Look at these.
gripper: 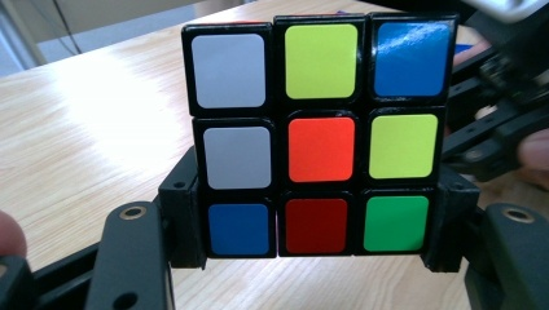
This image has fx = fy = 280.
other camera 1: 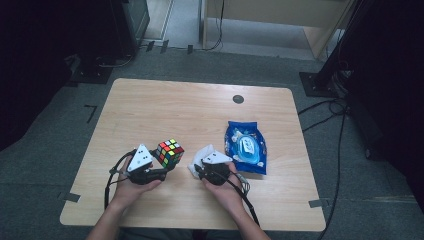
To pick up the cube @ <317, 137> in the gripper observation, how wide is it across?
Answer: 0.017 m, roughly.
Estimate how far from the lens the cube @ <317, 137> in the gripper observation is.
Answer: 0.072 m or so.
